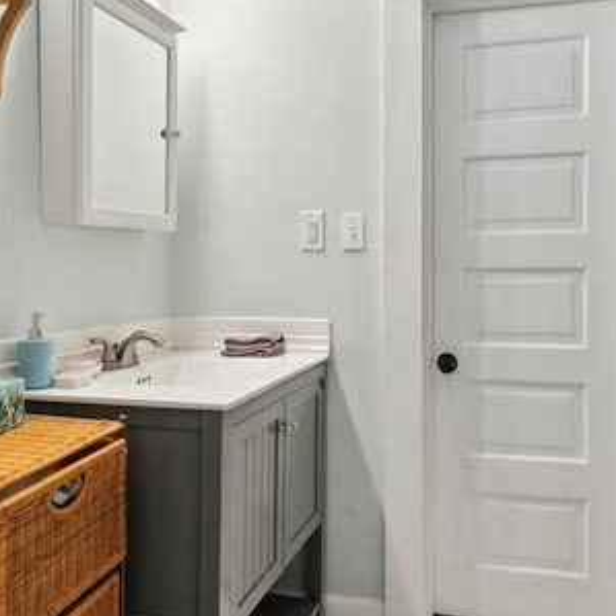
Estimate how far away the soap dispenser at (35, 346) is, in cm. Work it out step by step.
Edges: (35, 312), (35, 390)
True size ≈ 17.7 cm
Size in the image = 390 − 312 = 78 px
Focal length ≈ 690 px
Distance from the camera = focal length × true size / size in the image = 690 × 17.7 / 78 = 156.6 cm
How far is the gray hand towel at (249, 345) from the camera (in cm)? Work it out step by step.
Edges: (223, 345), (286, 345)
True size ≈ 19.5 cm
Size in the image = 286 − 223 = 63 px
Distance from the camera = focal length × true size / size in the image = 690 × 19.5 / 63 = 213.6 cm
